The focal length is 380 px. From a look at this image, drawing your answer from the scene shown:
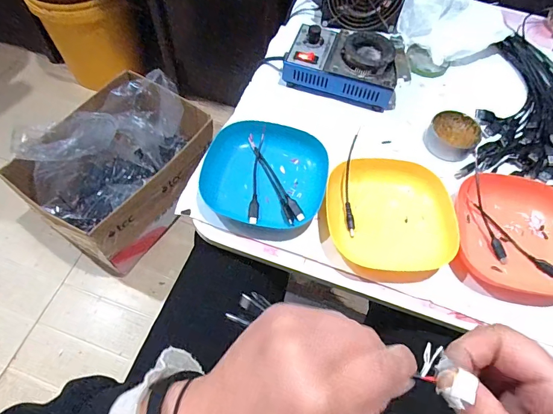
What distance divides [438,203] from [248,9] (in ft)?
2.086

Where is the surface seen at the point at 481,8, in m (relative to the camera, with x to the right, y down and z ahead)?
(0.316, -0.306, 0.594)

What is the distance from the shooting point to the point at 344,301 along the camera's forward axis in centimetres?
92.3

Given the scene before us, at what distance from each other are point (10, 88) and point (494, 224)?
1.360 metres

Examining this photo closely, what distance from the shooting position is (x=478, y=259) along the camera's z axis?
42.3 cm

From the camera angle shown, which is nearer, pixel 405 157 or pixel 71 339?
pixel 405 157

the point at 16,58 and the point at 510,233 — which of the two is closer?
the point at 510,233

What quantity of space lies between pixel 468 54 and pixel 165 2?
2.390 feet

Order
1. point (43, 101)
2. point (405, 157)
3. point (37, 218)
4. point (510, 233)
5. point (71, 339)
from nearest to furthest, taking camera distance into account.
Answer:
point (510, 233) < point (405, 157) < point (71, 339) < point (37, 218) < point (43, 101)

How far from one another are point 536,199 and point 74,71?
1218 mm

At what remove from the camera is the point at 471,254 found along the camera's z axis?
0.426 m

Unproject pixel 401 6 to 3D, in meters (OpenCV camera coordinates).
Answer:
(0.189, -0.304, 0.582)

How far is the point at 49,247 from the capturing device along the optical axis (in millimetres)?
973

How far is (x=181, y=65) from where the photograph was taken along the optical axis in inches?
44.27

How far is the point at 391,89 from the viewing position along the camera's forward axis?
1.640 ft

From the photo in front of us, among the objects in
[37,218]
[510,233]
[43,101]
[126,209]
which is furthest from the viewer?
[43,101]

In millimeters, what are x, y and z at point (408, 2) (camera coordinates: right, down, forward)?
(198, -307, 577)

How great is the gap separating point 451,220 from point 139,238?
0.689m

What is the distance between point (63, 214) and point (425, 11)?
76.5cm

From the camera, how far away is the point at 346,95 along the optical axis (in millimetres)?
525

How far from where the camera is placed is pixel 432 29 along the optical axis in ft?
1.968

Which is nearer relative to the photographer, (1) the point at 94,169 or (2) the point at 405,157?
(2) the point at 405,157

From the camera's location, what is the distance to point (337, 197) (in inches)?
17.41
